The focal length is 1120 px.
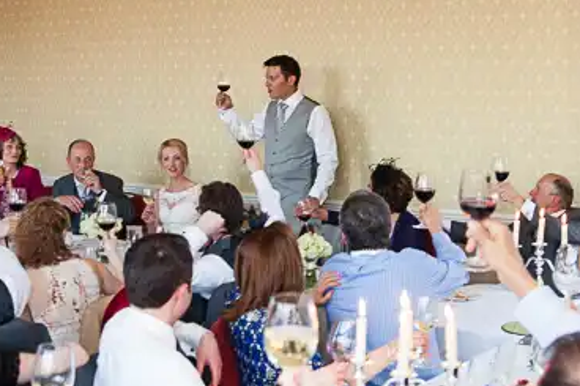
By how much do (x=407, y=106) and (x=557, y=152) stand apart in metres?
1.11

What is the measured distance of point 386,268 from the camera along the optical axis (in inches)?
175

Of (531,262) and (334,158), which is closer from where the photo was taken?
(531,262)

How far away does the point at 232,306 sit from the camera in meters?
4.27

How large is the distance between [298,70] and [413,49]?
827mm

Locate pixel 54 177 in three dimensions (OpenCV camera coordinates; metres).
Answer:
(-2.09, -0.14, 9.91)

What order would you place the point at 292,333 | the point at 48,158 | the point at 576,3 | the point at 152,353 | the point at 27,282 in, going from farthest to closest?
the point at 48,158 > the point at 576,3 > the point at 27,282 > the point at 152,353 > the point at 292,333

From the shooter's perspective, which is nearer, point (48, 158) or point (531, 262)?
point (531, 262)

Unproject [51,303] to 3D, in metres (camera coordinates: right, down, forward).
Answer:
(-1.02, 0.47, 4.75)

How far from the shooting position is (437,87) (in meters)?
7.41

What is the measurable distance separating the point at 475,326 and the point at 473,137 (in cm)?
249

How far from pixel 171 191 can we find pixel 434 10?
218 cm

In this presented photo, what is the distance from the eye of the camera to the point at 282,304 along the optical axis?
245 centimetres

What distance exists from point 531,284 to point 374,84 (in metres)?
5.02

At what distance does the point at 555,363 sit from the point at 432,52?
5600 mm

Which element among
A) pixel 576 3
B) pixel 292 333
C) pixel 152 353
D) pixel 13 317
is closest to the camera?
pixel 292 333

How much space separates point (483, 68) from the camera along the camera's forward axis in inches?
284

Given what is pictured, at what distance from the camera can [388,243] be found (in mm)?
4587

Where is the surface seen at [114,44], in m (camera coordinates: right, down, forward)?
(-1.46, -1.23, 9.30)

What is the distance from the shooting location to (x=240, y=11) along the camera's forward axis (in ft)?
27.7

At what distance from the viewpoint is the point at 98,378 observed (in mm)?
3208

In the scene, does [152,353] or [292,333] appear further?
[152,353]

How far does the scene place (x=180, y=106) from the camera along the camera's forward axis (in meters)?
8.89
